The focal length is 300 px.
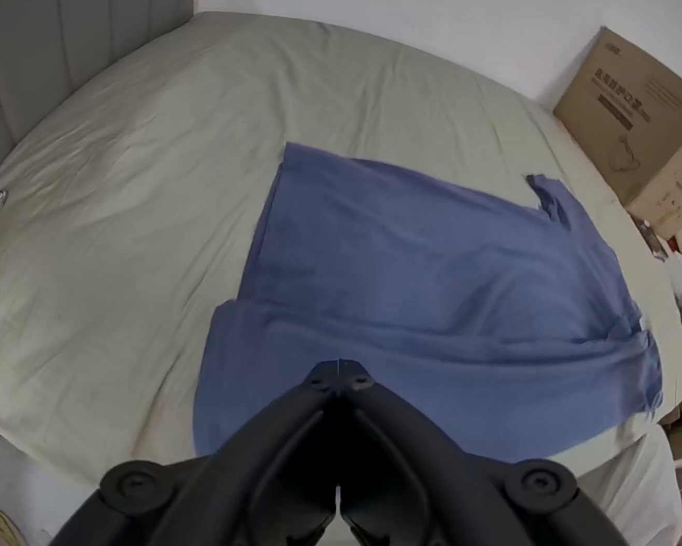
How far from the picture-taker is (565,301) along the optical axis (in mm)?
339

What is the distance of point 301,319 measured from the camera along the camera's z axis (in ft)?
0.786

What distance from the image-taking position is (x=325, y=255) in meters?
0.278

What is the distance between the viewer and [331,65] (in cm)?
52.9

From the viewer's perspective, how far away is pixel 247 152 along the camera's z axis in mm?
327

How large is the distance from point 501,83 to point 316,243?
1.151 m

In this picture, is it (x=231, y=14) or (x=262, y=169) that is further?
(x=231, y=14)

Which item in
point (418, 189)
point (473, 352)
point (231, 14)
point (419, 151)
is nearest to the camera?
point (473, 352)

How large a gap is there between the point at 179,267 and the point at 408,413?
0.745ft

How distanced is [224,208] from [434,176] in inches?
11.21

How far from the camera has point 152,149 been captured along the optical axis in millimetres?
295

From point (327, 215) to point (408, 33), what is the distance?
93.8 cm

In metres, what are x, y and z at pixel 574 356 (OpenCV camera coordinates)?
(0.287, 0.111, 0.286)

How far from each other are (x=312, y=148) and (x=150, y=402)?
1.080 feet

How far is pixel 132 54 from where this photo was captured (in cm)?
42.3

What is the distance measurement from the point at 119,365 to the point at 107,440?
0.196 feet

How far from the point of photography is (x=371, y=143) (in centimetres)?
39.4

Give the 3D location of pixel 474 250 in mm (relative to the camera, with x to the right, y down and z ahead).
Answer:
(162, -25, 337)

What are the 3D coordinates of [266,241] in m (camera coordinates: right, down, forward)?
(-0.069, -0.028, 0.269)

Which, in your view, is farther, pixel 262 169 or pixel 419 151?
pixel 419 151

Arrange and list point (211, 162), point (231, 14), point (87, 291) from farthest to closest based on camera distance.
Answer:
point (231, 14)
point (211, 162)
point (87, 291)

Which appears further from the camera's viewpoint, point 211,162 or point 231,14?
point 231,14

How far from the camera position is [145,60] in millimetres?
412
